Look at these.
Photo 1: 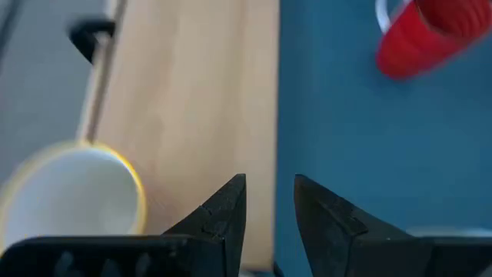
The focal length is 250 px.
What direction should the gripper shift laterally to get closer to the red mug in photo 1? Right
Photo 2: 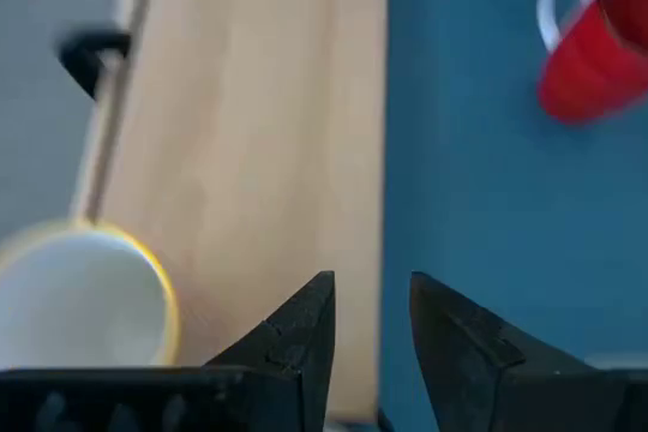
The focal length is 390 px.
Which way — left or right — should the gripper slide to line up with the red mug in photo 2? Right
